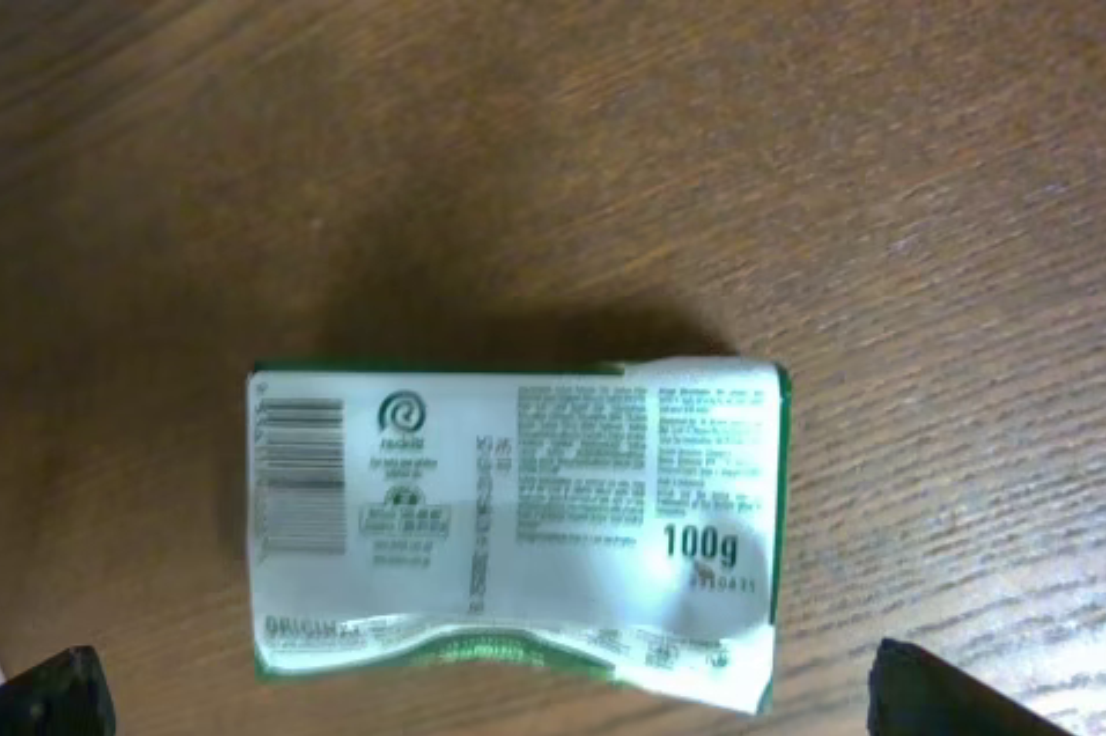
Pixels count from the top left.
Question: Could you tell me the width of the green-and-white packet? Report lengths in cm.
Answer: Roughly 4.7 cm

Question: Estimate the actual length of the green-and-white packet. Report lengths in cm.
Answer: Roughly 8.5 cm

